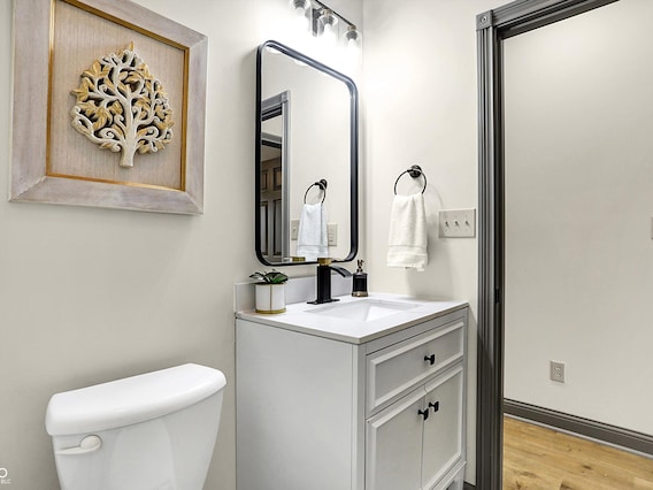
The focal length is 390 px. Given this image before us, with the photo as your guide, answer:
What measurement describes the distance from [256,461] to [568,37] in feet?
8.79

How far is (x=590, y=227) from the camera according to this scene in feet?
6.96

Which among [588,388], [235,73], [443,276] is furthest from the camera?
[588,388]

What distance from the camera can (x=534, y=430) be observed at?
7.37 ft

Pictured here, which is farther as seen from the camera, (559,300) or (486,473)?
(559,300)

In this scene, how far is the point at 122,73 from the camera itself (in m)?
1.17

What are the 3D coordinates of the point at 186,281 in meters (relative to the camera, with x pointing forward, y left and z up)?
(1.32, 0.46, -0.12)

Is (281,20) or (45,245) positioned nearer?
(45,245)

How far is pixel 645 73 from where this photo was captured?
1922mm

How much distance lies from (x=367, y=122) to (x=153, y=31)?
43.1 inches

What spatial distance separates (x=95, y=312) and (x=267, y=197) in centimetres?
71

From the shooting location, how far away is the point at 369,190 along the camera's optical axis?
2.01 m

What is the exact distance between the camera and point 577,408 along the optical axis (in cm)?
216

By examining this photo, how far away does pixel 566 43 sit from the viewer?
2.21 meters

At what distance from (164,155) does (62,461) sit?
0.86 meters

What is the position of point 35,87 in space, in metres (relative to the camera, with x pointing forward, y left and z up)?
(1.01, 0.73, 0.39)

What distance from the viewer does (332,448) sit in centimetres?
113

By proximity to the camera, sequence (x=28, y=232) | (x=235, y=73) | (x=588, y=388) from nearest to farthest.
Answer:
(x=28, y=232) → (x=235, y=73) → (x=588, y=388)

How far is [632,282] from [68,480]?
2.45m

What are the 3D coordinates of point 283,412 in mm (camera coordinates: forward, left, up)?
(1260, 137, -536)

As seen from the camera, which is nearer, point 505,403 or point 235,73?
point 235,73

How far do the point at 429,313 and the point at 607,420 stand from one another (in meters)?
1.50

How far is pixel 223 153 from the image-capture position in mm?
1423
